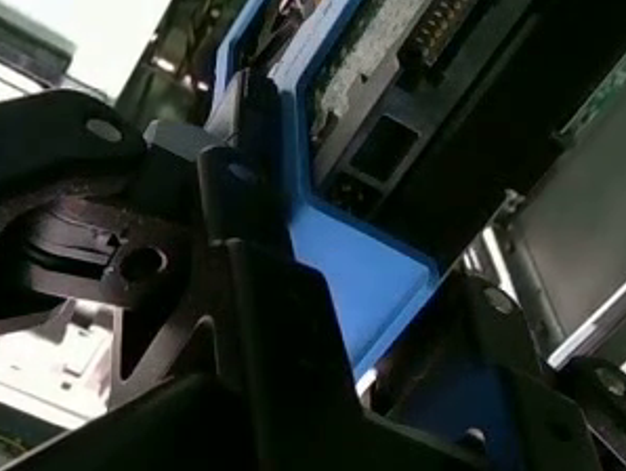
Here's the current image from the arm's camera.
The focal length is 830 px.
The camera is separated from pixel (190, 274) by 11.3 cm.
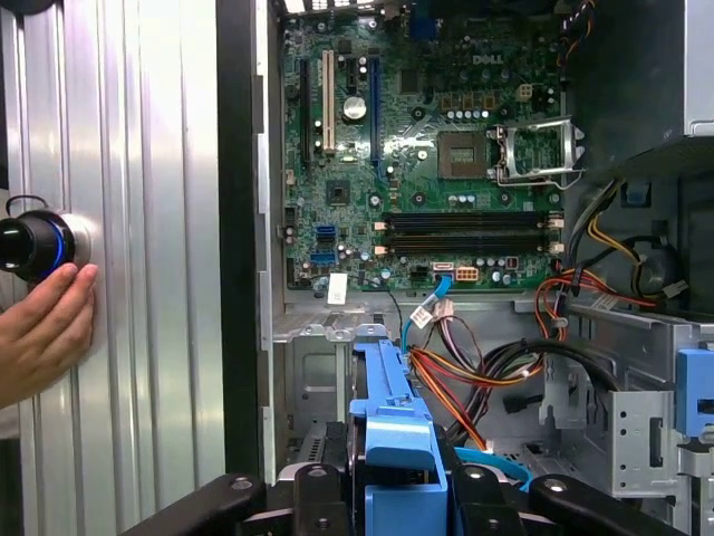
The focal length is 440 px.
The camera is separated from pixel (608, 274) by 39.7 cm.
